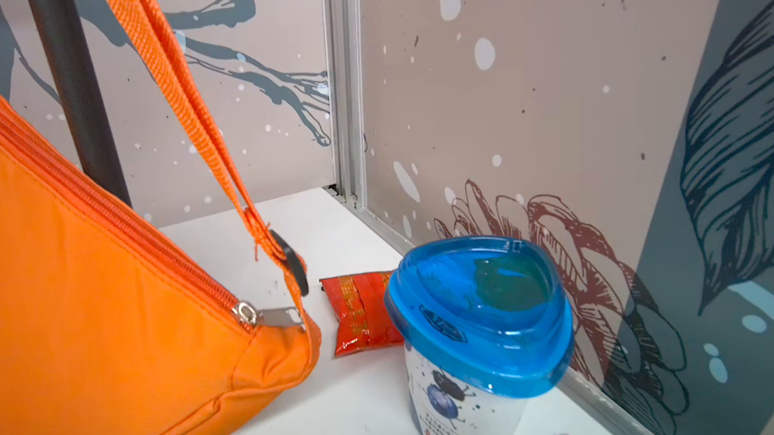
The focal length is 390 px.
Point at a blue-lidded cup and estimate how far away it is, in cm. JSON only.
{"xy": [475, 296], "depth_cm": 22.5}
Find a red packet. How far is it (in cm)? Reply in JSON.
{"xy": [356, 292], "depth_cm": 33.9}
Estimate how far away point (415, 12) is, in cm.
39.1
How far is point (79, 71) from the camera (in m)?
0.166
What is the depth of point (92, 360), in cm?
17.4
